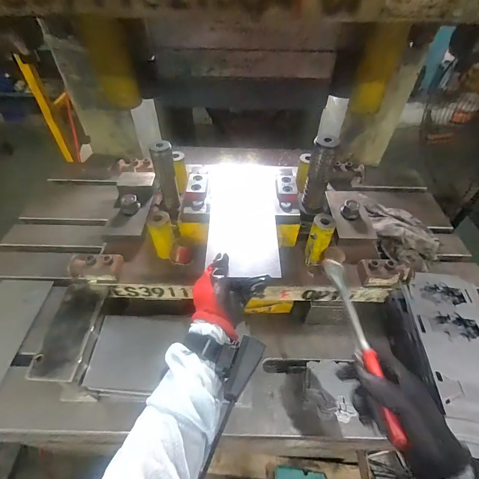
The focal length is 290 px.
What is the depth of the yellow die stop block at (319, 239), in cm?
54.8
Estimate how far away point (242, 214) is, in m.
0.548
